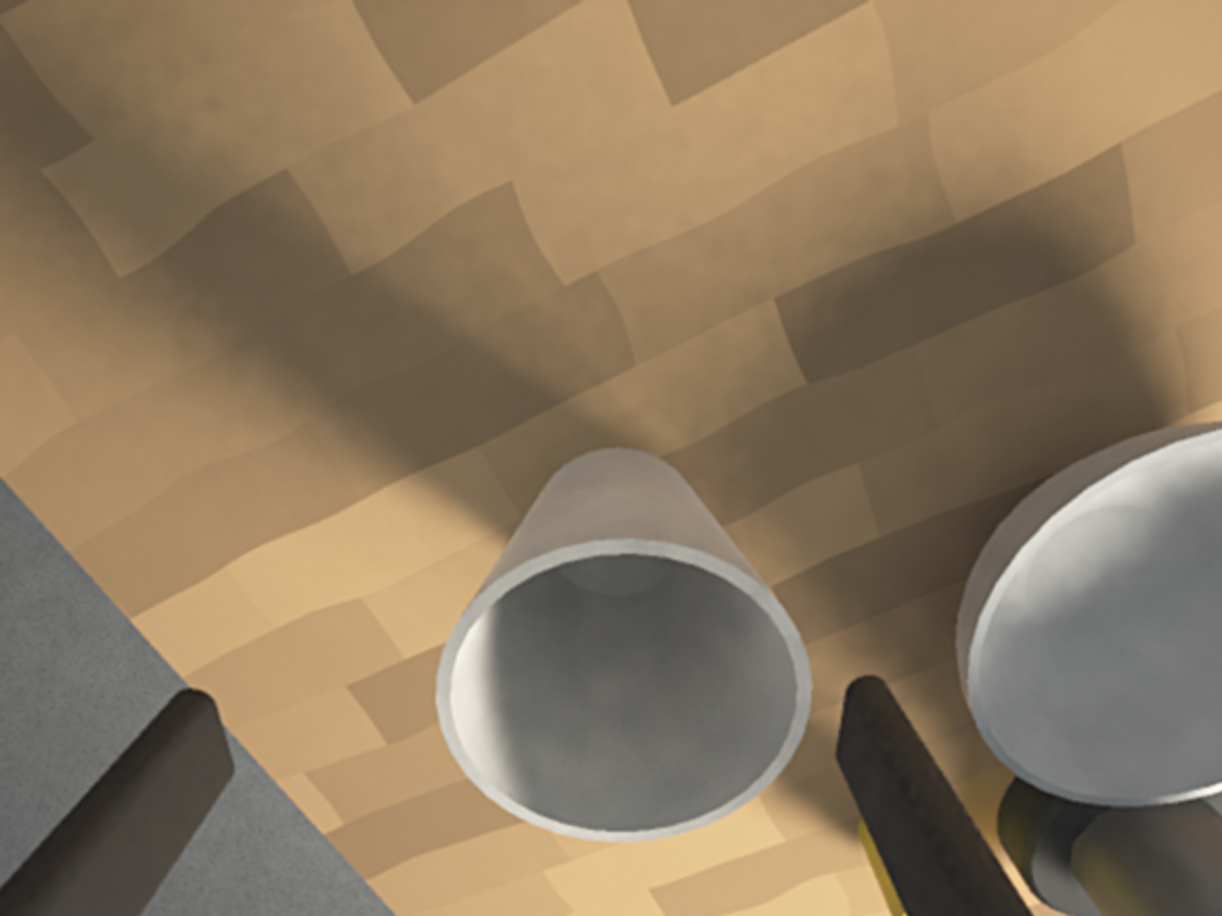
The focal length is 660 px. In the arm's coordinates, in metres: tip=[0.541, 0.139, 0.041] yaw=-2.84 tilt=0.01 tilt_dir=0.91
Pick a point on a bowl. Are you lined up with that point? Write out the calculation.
Bowl: at (1135, 619)
Going straight down, the gripper lands at: (566, 500)
Gap right in the picture ≈ 0.194 m
Gap up in the picture ≈ -0.062 m
Picture right, in the arm's axes = (cos(yaw), sin(yaw)) = (cos(-2.84), sin(-2.84)) = (-0.955, -0.297)
Picture up, in the arm's axes = (-sin(yaw), cos(yaw)) = (0.297, -0.955)
Move = gap right · picture right + gap up · picture up = 0.194 · (-0.955, -0.297) + (-0.062) · (0.297, -0.955) = (-0.204, 0.002) m
New position = tip + move = (0.541, 0.139) + (-0.204, 0.002) = (0.337, 0.141) m
Distance to move = √((-0.204)² + 0.002²) = 0.204 m
Lined up (within 0.02 m)? 0.204 ≥ 0.02, so no
